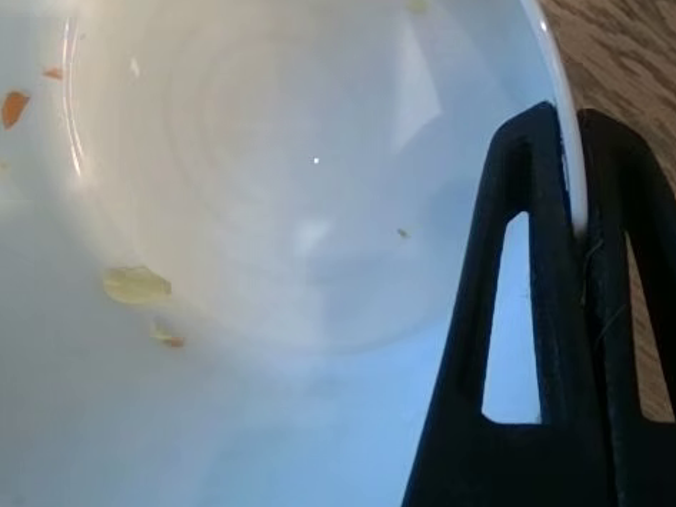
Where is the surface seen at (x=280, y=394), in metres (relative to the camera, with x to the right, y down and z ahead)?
(-0.011, 0.028, 0.191)

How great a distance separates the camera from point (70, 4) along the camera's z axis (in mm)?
179

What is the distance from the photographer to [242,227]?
0.191 meters

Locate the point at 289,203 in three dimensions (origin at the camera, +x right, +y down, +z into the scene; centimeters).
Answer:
(-0.9, -1.0, 18.7)

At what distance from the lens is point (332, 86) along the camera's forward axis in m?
0.175

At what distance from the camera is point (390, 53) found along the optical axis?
168 mm

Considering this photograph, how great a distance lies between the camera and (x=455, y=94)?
166 mm

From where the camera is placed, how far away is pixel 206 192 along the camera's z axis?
0.190m

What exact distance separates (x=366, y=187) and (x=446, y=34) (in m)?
0.035

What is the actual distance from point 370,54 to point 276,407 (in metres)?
0.072

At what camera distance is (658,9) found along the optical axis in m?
0.578

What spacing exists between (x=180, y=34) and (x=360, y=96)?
3.6 cm

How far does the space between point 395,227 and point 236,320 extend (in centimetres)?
3.9

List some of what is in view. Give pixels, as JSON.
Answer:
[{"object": "dish", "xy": [149, 137]}]

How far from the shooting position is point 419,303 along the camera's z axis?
184 millimetres
